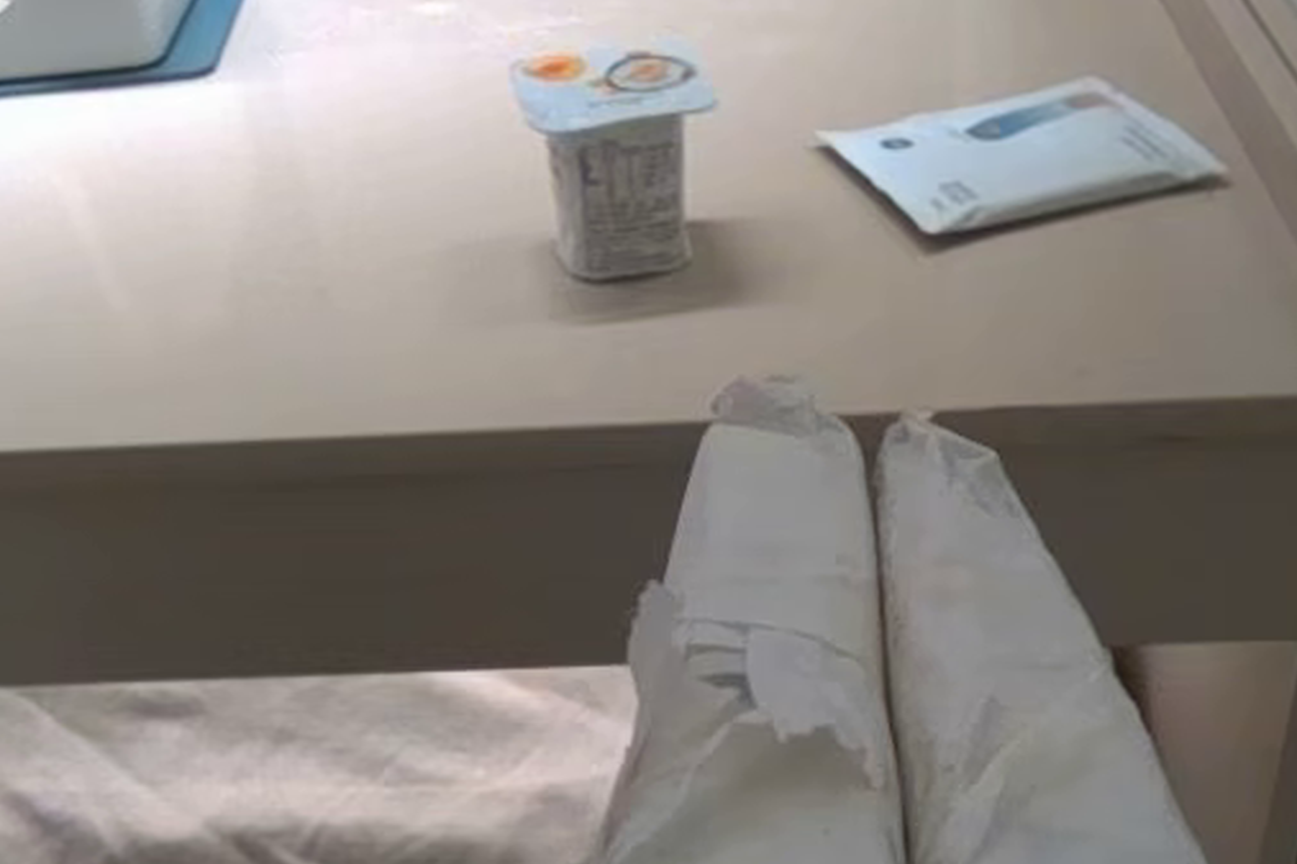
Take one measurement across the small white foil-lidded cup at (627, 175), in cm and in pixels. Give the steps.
Actual span ≈ 7.9 cm
Edge pixels: (606, 46), (645, 276)
Span in pixels = √((645 − 606)² + (276 − 46)²) = 233 px
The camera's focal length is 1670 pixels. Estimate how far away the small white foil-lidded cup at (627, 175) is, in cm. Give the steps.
Distance = focal length × actual span ÷ span in pixels = 1670 × 7.9 ÷ 233 = 56.6 cm
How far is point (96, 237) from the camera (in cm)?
62.8
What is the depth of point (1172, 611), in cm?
55.2
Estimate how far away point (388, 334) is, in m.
0.557
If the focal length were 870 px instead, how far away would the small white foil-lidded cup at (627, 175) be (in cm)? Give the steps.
Distance = focal length × actual span ÷ span in pixels = 870 × 7.9 ÷ 233 = 29.5 cm
